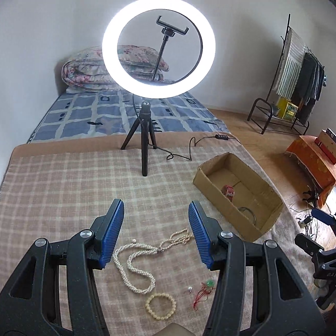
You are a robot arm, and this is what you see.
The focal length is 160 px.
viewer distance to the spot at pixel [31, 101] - 47.9 centimeters
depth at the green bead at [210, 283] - 26.9 centimeters
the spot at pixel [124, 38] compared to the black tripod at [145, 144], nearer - the black tripod at [145, 144]
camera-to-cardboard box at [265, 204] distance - 44.4 centimeters
